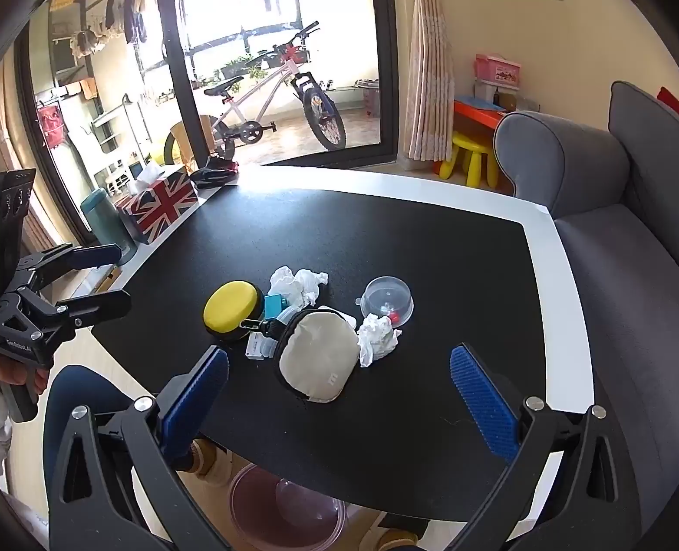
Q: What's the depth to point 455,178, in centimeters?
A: Approx. 134.2 centimeters.
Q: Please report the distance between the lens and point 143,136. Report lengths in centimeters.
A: Approx. 207.5 centimeters.
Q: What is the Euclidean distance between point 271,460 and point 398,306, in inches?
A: Approx. 7.9 inches.
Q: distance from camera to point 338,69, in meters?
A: Approx. 1.287 meters.
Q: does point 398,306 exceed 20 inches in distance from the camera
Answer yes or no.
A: No.
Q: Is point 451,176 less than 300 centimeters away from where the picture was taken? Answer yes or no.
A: Yes.
